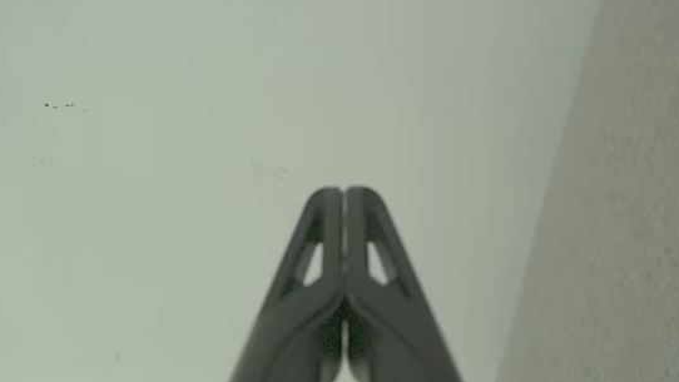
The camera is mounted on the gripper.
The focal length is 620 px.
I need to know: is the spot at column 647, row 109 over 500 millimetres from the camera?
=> No
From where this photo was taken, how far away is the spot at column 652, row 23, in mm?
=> 273 millimetres
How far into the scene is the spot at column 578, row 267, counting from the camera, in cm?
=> 37.0 centimetres
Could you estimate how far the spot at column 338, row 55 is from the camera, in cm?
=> 64.6 centimetres
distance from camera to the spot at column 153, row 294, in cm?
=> 89.2 centimetres
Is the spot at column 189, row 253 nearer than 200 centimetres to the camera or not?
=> Yes
